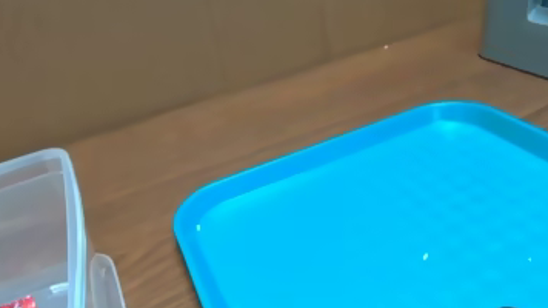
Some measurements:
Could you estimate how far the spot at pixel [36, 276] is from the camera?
approx. 36 cm
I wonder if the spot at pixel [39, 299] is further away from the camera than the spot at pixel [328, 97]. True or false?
false
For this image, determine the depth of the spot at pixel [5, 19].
approx. 51 cm
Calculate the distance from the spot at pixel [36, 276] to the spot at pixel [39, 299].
approx. 2 cm
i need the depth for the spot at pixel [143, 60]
approx. 58 cm
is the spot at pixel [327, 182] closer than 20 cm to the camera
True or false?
false
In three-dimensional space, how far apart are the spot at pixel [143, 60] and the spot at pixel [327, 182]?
approx. 28 cm
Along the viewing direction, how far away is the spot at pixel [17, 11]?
approx. 51 cm
